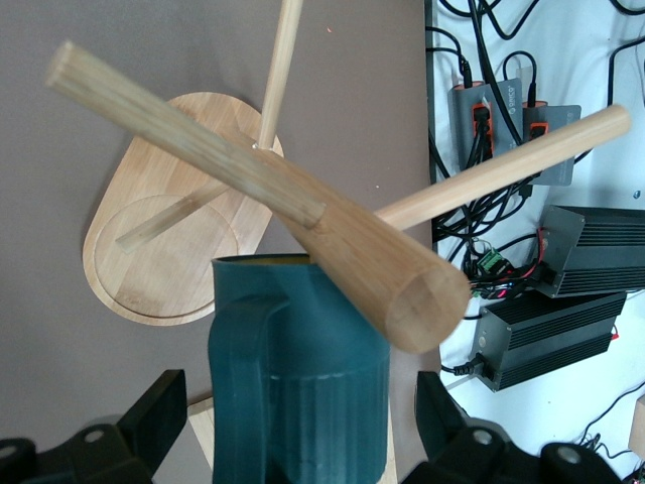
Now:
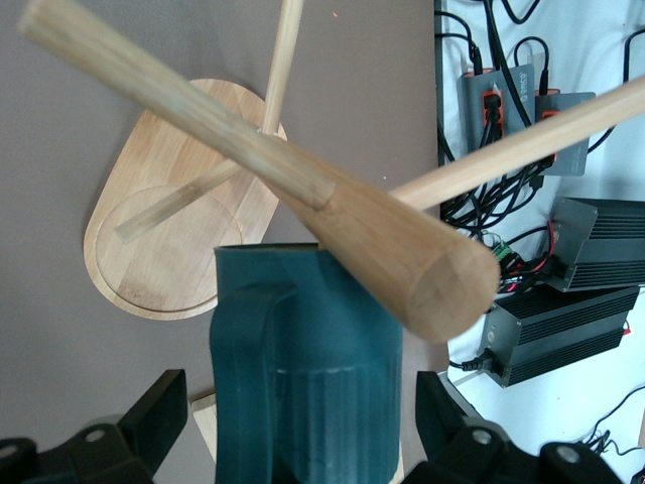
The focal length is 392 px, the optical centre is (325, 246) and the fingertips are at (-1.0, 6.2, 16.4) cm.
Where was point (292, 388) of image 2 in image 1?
[285, 394]
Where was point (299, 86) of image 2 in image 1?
[295, 98]
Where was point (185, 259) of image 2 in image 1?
[182, 266]
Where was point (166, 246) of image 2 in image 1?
[164, 254]
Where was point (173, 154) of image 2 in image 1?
[171, 165]
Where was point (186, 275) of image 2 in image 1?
[183, 282]
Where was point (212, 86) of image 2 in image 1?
[209, 99]
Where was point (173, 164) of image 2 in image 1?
[171, 174]
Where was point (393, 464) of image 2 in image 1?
[380, 466]
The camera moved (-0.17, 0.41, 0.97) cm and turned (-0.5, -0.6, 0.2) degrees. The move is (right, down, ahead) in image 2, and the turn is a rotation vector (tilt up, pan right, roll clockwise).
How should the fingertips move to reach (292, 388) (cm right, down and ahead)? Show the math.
Same point in image 1: (285, 394)
Lens distortion: small
Without the rotation = (285, 394) rotated by (0.5, 0.6, -0.2) degrees = (290, 390)
Shift in x = 290 - 292 = -2 px, too small to triangulate
Depth by eye ~ 13.2 cm
Right of the camera = (x - centre x) * depth / focal length = (292 - 325) * 13.2 / 392 = -1.1 cm
Down from the camera = (y - centre y) * depth / focal length = (388 - 246) * 13.2 / 392 = 4.8 cm
From the fingertips = (right, down, depth) - fingertips = (-1.1, 4.8, 13.2) - (-1.0, 6.2, 16.4) = (-0.1, -1.4, -3.2) cm
Is that point where the fingertips would close? maybe
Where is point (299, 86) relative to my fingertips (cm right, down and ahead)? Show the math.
Same point in image 1: (295, 98)
Lens distortion: small
Without the rotation = (295, 98) rotated by (0.5, 0.6, -0.2) degrees = (299, 94)
Shift in y = 94 - 86 = 8 px, too small to triangulate
Depth by eye ~ 33.7 cm
Right of the camera = (x - centre x) * depth / focal length = (299 - 325) * 33.7 / 392 = -2.2 cm
Down from the camera = (y - centre y) * depth / focal length = (86 - 246) * 33.7 / 392 = -13.8 cm
From the fingertips = (right, down, depth) - fingertips = (-2.2, -13.8, 33.7) - (-1.0, 6.2, 16.4) = (-1.2, -20.0, 17.3) cm
Is that point where the fingertips would close? no
